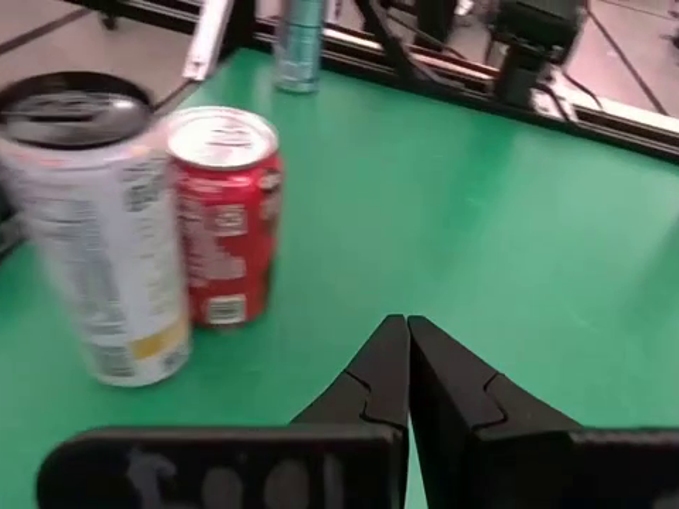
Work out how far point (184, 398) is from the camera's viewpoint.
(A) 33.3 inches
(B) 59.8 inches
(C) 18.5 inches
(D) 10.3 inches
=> D
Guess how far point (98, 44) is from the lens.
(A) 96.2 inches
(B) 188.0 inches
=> A
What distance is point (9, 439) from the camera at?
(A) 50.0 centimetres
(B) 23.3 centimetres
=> B
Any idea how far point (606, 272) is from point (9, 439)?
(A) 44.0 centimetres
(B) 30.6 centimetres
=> A
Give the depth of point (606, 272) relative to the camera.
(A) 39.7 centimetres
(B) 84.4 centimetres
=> A
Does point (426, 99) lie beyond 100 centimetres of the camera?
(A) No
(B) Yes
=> A
